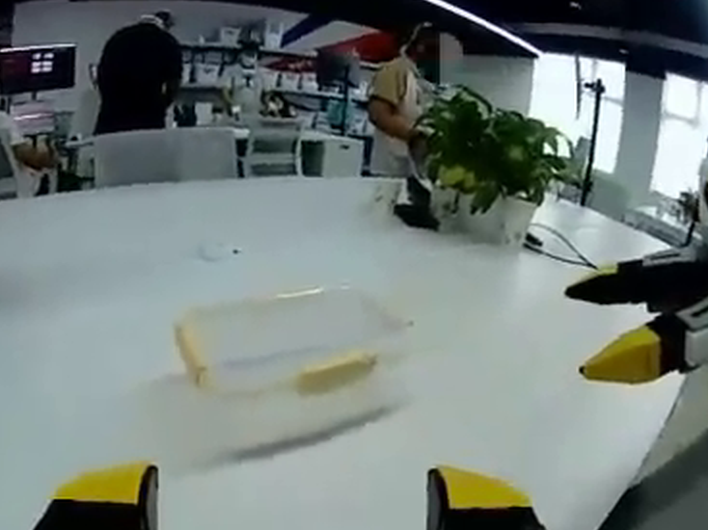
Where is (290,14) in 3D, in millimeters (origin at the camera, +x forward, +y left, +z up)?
(5510, 855, 3971)

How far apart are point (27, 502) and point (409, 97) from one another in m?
1.804

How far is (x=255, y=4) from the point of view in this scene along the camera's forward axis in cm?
514.4

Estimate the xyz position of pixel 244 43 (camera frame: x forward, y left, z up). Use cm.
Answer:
(523.7, 150.5, 330.9)

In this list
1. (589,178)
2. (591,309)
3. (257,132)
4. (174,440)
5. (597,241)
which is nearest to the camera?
(174,440)

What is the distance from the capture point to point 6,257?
0.487 meters

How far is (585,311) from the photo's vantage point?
0.600 m

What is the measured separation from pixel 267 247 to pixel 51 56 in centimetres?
311.4

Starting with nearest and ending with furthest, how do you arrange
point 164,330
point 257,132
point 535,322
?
point 164,330
point 535,322
point 257,132

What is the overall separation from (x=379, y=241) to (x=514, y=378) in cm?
41.5

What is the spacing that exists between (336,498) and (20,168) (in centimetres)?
228.1

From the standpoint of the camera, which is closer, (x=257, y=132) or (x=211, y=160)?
(x=211, y=160)

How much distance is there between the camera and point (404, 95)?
1.659m

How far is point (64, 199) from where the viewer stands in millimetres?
829

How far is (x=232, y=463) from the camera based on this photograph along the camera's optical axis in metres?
0.252

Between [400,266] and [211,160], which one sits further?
[211,160]

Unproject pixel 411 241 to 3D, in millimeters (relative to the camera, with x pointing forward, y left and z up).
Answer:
(789, -113, 45)

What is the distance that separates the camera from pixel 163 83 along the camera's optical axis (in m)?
1.997

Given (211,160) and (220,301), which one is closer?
(220,301)

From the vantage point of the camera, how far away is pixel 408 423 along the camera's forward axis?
0.321 m

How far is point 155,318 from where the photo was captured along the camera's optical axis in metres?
0.406

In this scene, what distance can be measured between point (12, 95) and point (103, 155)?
7.772 feet

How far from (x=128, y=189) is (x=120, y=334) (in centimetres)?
73.6
